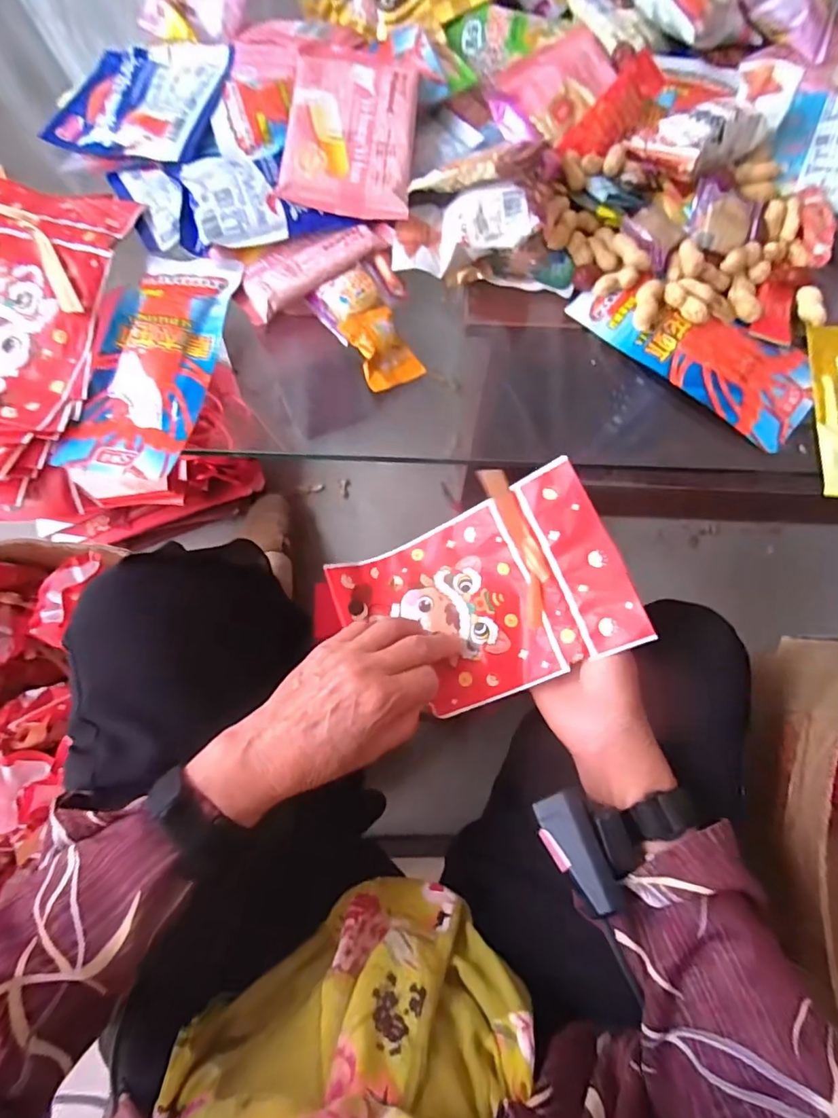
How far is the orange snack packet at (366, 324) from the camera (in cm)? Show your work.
Endpoints: (341, 274), (412, 381)
Actual size ≈ 10.3 cm
Apparent size = √((412 - 341)² + (381 - 274)²) = 128 px
Focal length ≈ 520 px
Depth = focal length × actual size / apparent size = 520 × 10.3 / 128 = 41.8 cm
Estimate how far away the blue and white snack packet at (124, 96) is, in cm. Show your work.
Endpoints: (40, 137), (230, 49)
Actual size ≈ 18.9 cm
Apparent size = √((230 - 40)² + (137 - 49)²) = 209 px
Depth = focal length × actual size / apparent size = 520 × 18.9 / 209 = 47.0 cm
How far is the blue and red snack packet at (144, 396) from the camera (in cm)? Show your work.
Endpoints: (199, 259), (98, 503)
Actual size ≈ 20.4 cm
Apparent size = √((199 - 98)² + (503 - 259)²) = 264 px
Depth = focal length × actual size / apparent size = 520 × 20.4 / 264 = 40.2 cm
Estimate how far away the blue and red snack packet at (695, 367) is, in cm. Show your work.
Endpoints: (583, 292), (792, 436)
Actual size ≈ 19.8 cm
Apparent size = √((792 - 583)² + (436 - 292)²) = 254 px
Depth = focal length × actual size / apparent size = 520 × 19.8 / 254 = 40.5 cm
